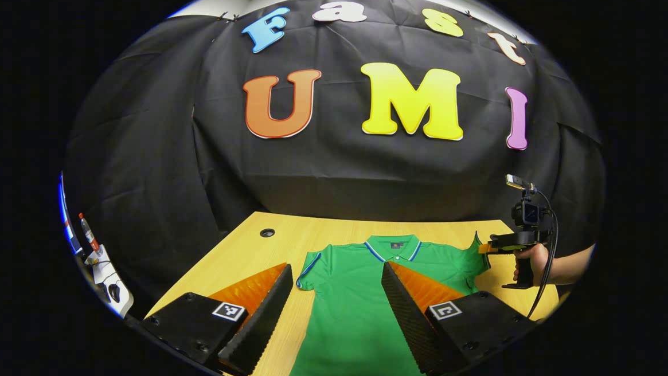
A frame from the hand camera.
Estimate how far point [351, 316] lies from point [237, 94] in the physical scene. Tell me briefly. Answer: Around 83.0 cm.
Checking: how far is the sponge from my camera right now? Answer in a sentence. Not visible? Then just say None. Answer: None
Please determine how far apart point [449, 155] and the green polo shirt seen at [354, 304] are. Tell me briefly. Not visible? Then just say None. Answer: 54.5 cm
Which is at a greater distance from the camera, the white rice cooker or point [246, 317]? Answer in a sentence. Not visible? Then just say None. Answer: None
